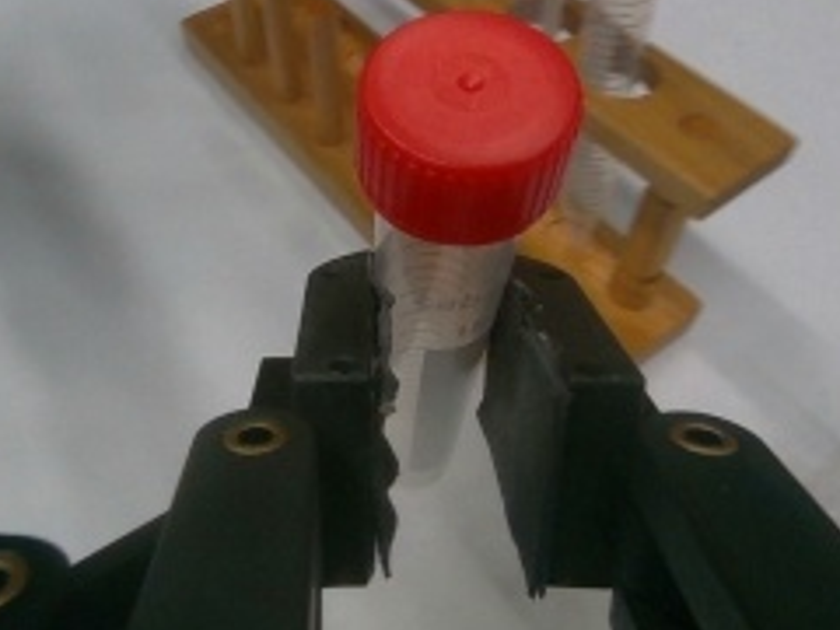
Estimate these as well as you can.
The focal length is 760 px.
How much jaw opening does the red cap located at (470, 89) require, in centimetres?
1.8 centimetres
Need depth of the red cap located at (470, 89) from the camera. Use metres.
0.065 metres
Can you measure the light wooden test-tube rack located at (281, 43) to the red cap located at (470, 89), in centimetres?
23.3 centimetres
